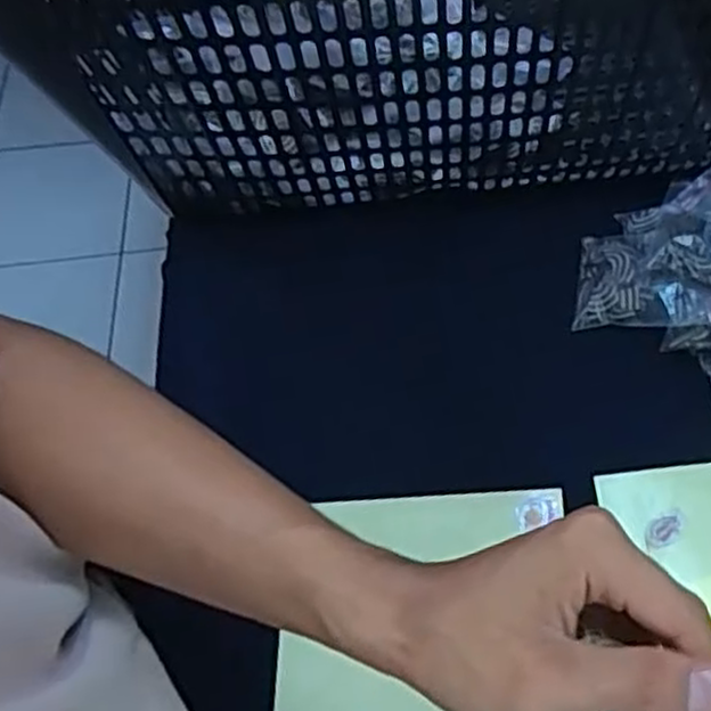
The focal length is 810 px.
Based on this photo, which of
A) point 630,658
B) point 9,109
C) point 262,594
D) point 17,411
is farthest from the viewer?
point 9,109

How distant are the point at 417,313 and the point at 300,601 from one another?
13.56 inches

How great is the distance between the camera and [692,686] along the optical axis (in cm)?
25.0

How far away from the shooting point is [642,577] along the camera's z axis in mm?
273

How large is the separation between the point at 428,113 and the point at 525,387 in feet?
0.867

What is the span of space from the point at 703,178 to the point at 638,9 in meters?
0.178

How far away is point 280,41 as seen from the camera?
0.420m

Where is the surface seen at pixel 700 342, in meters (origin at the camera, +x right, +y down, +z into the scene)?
(0.232, -0.008, 0.514)

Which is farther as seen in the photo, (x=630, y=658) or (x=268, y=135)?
(x=268, y=135)

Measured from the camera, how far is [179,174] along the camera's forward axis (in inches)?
21.95

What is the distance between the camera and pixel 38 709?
1.027 ft

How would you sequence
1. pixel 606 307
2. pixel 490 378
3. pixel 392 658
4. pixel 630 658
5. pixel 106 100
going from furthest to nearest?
1. pixel 490 378
2. pixel 606 307
3. pixel 106 100
4. pixel 392 658
5. pixel 630 658

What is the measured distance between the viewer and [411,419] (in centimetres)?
67.9

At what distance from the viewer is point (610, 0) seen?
1.304 feet

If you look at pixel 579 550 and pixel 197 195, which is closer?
pixel 579 550

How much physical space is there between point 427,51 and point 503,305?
245 mm

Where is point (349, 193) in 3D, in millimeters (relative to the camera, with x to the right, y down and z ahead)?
(-2, -117, 579)

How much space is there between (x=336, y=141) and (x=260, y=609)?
0.942ft

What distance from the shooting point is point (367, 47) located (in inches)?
16.81

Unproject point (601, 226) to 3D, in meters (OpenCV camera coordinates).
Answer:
(0.186, -0.098, 0.585)

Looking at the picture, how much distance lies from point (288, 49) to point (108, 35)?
8.6cm

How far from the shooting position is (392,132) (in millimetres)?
499

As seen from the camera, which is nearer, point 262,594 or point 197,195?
point 262,594
